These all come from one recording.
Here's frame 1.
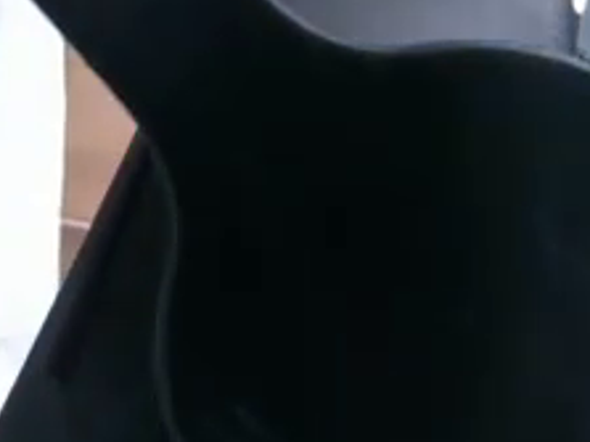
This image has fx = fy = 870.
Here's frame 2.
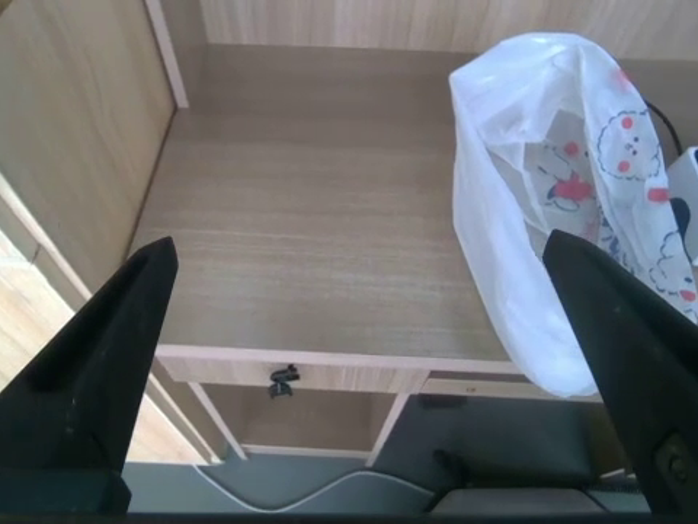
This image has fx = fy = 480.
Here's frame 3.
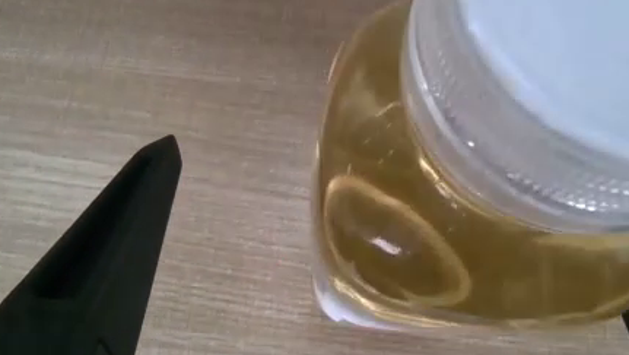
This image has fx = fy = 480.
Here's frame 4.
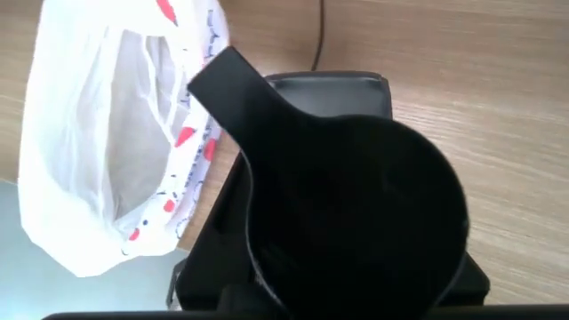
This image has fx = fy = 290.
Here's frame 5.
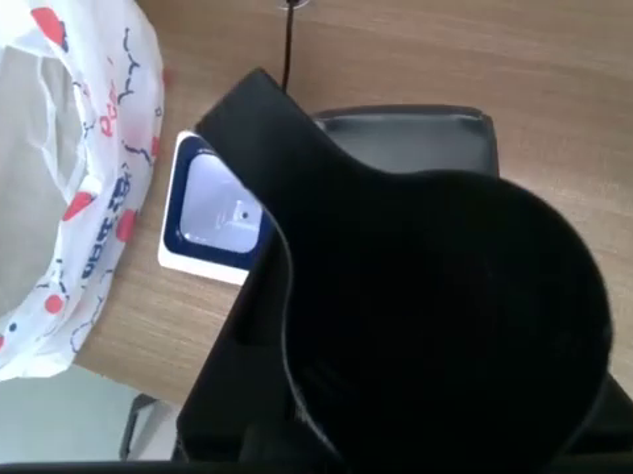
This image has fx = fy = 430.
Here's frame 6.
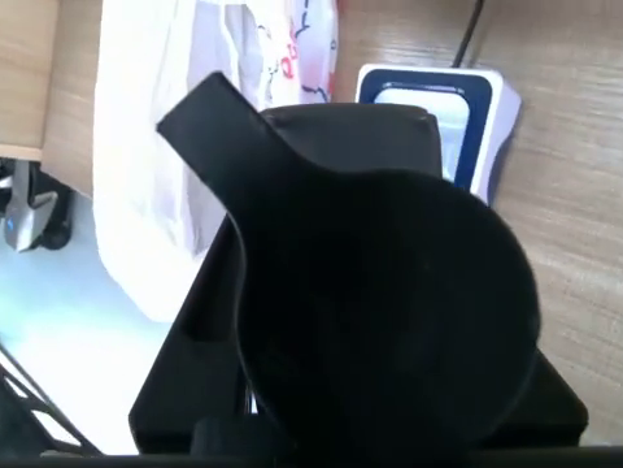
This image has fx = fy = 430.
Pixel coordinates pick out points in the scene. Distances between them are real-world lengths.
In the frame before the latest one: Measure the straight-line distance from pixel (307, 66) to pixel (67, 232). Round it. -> 24 centimetres.
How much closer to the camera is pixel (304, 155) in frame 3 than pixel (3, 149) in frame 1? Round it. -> 20 centimetres.
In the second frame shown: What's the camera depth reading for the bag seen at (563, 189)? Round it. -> 54 centimetres.
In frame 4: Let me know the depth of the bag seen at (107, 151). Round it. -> 40 centimetres.
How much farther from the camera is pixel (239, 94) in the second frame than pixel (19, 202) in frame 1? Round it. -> 17 centimetres.
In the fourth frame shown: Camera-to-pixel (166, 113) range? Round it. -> 39 centimetres.
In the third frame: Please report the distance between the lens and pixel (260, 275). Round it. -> 19 centimetres.
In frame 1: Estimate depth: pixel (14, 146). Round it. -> 41 centimetres.
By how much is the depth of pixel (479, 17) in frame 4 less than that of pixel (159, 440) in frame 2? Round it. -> 43 centimetres.
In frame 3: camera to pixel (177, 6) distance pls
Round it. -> 24 centimetres.
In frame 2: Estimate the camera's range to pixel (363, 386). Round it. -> 53 centimetres.
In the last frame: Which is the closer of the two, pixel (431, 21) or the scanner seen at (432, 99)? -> The scanner seen at (432, 99).
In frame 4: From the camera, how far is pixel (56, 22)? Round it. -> 33 centimetres.
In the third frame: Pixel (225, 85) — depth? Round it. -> 22 centimetres.
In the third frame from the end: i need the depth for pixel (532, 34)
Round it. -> 30 centimetres.
